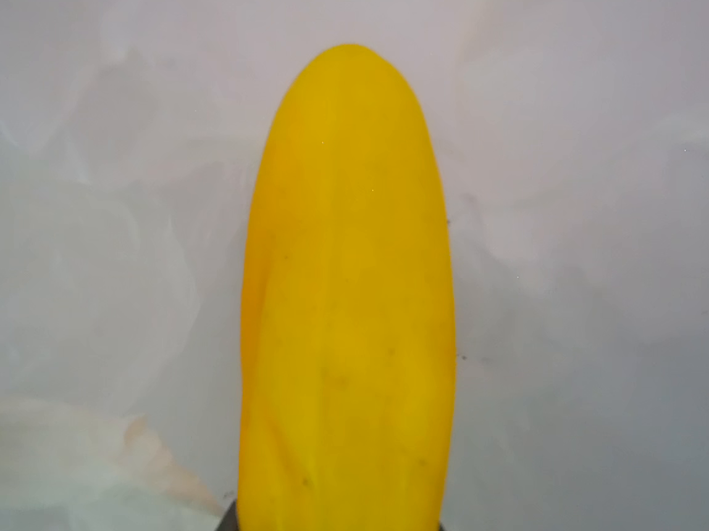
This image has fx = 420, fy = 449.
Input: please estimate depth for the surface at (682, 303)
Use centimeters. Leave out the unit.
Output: 23.2
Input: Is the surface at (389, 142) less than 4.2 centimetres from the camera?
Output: Nope.
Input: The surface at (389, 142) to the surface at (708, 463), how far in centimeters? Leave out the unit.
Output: 21.6
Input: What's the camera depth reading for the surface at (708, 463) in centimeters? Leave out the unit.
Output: 19.6
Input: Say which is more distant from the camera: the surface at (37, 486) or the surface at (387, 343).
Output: surface at (37, 486)
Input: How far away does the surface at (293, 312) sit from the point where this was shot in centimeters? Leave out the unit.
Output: 7.6
